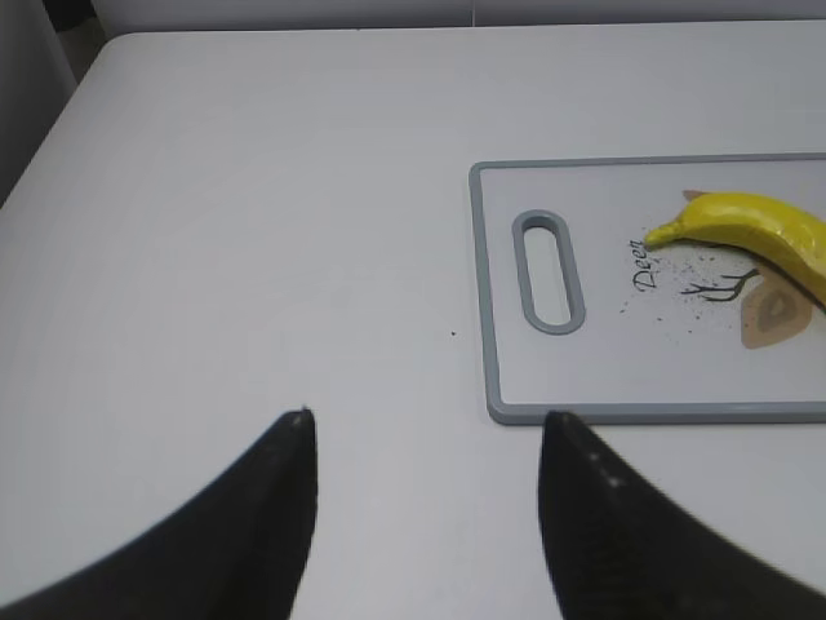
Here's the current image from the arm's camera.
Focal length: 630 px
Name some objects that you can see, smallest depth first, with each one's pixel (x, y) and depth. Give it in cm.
white cutting board: [684, 333], 40.0 cm
yellow banana: [775, 230], 41.5 cm

